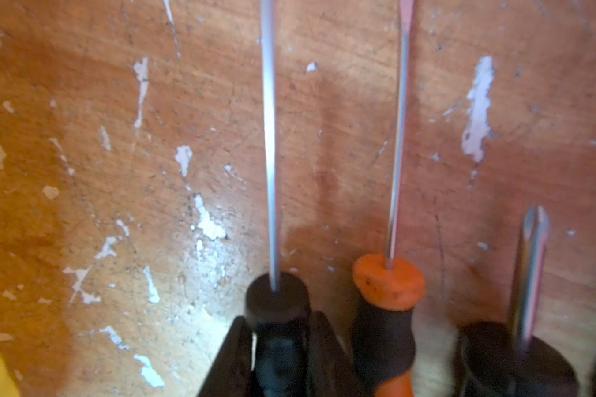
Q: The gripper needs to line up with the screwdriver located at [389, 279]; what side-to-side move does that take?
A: Right by 2.9 cm.
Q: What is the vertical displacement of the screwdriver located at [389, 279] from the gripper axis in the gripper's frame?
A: Up by 2.5 cm.
